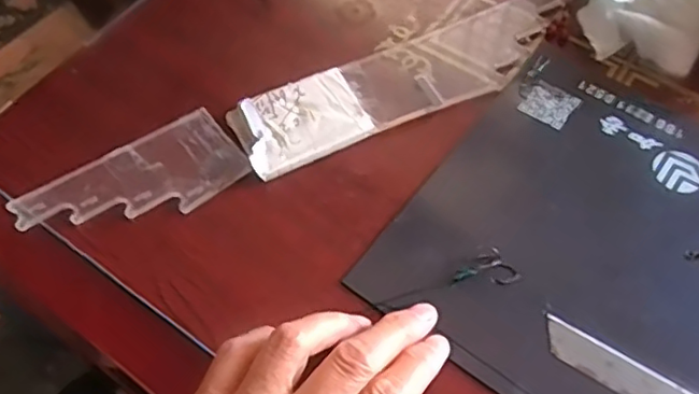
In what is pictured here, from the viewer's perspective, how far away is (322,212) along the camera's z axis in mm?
361

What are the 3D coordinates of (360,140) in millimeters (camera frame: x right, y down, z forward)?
(7, -33, 383)

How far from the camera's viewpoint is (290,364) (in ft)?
0.901

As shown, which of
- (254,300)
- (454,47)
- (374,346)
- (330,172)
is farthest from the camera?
(454,47)

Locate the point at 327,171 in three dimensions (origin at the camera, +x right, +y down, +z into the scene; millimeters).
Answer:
(-13, -14, 374)

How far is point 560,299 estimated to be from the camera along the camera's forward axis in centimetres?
32.6

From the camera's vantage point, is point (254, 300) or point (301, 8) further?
point (301, 8)

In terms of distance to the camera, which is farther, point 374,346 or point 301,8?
point 301,8

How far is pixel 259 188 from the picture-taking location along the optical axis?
14.50 inches

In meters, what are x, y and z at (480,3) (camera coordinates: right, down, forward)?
(0.089, -0.132, 0.445)

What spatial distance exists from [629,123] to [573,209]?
7.1cm

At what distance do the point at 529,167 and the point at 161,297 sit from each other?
212 millimetres

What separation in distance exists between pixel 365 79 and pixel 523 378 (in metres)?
0.200

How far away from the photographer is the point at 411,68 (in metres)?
0.412

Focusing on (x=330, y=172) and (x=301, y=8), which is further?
(x=301, y=8)

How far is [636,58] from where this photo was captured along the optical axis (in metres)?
0.413

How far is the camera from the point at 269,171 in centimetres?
36.8

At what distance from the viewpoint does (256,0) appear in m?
0.459

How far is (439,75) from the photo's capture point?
1.347 ft

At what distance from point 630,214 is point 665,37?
0.130m

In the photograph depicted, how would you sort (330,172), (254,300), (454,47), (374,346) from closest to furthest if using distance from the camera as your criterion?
(374,346) < (254,300) < (330,172) < (454,47)
